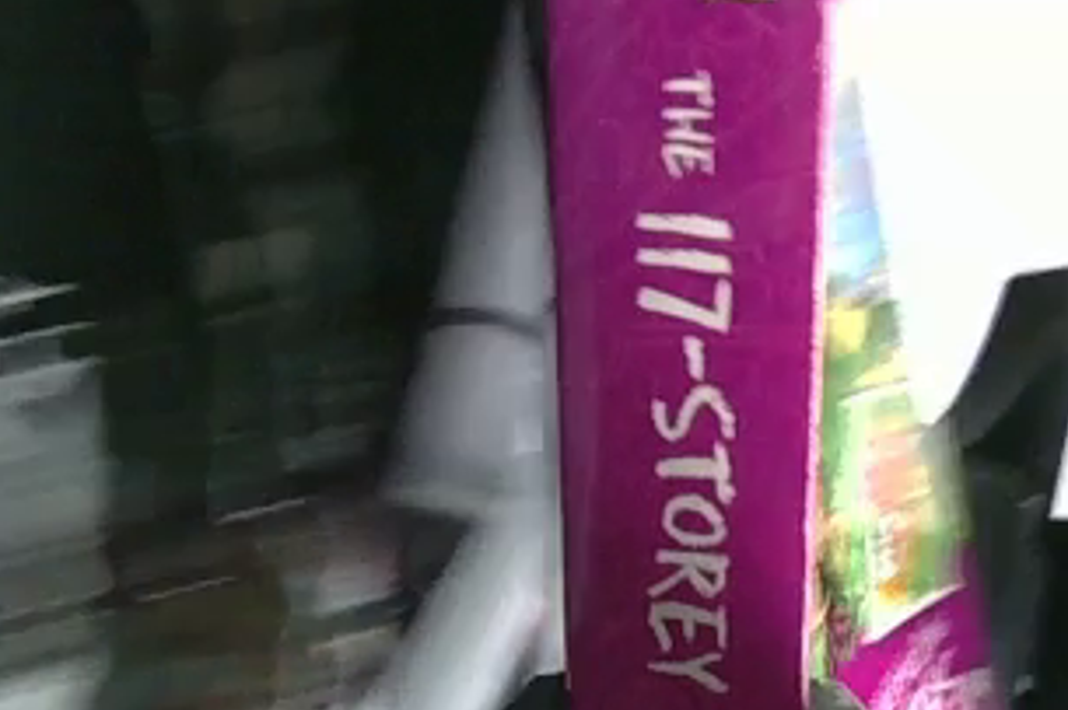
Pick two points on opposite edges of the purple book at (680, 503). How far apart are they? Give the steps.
True span: about 2.2 cm
Opposite edges: (565, 503), (814, 503)
Apparent span = 814 - 565 = 249 px
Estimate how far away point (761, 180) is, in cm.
11.0
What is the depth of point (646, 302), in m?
0.11
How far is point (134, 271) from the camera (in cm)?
13.5
